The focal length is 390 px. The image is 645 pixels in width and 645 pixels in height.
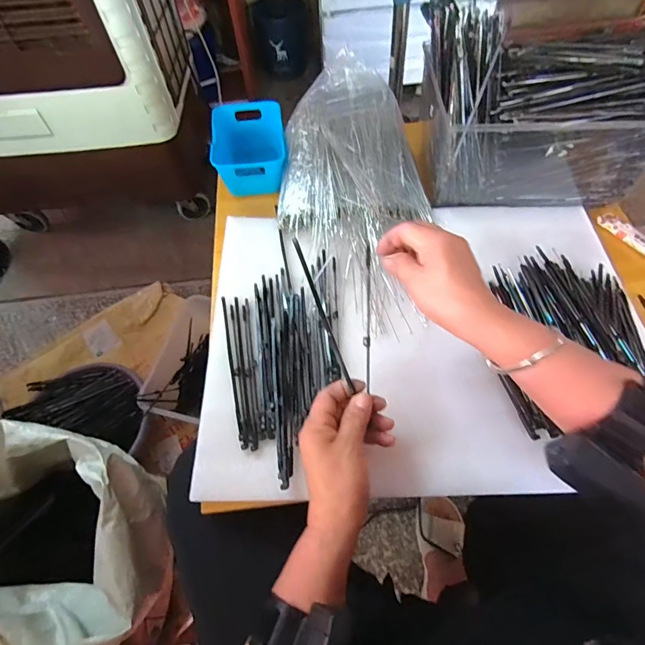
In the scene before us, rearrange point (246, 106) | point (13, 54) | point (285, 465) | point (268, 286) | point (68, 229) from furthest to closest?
point (68, 229) → point (13, 54) → point (246, 106) → point (268, 286) → point (285, 465)

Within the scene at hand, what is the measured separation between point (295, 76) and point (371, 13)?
481 mm

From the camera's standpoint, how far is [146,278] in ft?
3.786

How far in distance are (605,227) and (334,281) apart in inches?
15.46

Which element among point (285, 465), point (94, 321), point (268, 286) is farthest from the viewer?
point (94, 321)

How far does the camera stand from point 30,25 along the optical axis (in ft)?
2.421

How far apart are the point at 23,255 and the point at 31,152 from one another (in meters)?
0.363

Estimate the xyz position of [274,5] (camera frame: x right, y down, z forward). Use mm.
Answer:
(-185, -1220, 1494)

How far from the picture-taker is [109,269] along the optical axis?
1.170m

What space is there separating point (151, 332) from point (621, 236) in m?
1.036

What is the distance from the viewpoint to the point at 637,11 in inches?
77.46

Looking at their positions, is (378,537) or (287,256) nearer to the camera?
(287,256)

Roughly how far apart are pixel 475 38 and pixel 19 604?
0.888 m

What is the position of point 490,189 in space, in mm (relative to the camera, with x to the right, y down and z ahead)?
(232, -184, 536)

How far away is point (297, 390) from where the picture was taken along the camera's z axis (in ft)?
1.375

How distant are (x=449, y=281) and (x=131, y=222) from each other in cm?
111.2

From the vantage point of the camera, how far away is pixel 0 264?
117.5 cm

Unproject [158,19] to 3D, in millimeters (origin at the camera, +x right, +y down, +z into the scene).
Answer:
(-369, -683, 876)

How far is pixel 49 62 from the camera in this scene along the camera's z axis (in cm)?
78.9

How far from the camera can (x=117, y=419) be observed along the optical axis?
2.655ft

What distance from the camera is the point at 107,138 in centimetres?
93.9

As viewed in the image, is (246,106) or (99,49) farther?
(99,49)

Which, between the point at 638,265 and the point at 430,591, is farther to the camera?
the point at 430,591
